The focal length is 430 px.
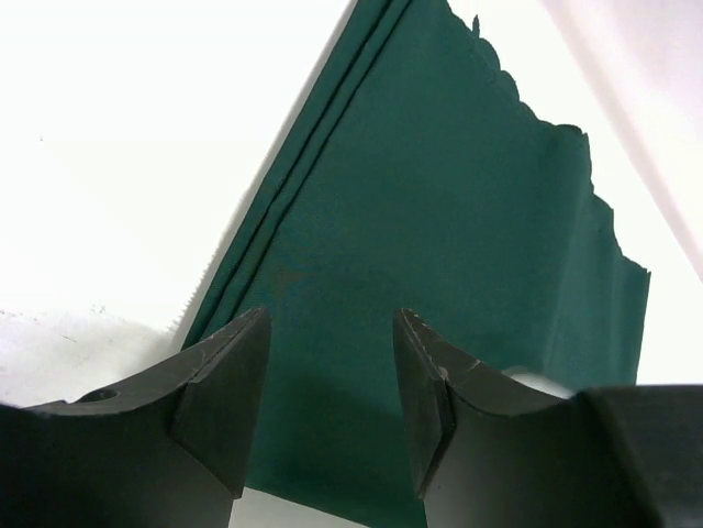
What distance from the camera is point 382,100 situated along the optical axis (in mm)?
272

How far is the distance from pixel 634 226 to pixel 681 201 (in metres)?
0.174

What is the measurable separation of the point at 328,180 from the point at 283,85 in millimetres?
61

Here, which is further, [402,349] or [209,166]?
[209,166]

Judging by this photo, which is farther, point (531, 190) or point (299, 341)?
point (531, 190)

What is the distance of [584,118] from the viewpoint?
49.5 cm

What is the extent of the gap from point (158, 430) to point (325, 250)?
0.177 meters

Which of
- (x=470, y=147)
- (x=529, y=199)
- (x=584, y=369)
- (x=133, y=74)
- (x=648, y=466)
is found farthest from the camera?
(x=584, y=369)

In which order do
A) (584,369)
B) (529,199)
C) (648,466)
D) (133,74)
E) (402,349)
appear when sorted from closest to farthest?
(648,466) → (402,349) → (133,74) → (529,199) → (584,369)

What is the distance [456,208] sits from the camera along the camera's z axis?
12.02 inches

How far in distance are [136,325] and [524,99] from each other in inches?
15.36

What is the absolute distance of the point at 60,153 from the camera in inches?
6.87

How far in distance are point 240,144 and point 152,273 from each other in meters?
0.081

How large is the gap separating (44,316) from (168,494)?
0.433ft

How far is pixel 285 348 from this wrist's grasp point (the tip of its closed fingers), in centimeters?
7.8

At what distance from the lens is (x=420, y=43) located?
296 mm

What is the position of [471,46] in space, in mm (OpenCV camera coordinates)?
(92, -175, 335)

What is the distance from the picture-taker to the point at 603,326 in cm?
44.2

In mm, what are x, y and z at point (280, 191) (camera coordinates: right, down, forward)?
(-39, -41, 226)

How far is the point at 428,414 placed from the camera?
0.295 ft

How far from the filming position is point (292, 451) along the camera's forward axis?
0.715 ft

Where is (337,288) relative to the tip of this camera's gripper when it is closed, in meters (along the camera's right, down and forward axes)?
(-0.004, -0.006, 0.093)

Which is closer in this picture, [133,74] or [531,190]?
[133,74]

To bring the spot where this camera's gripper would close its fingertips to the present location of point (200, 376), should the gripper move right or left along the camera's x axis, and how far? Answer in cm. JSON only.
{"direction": "left", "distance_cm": 2.5}

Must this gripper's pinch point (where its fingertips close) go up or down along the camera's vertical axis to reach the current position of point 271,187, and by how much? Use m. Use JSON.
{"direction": "up", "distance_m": 0.059}

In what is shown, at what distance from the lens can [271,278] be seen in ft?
0.707

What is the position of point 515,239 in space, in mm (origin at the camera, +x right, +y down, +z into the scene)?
(126, -24, 335)
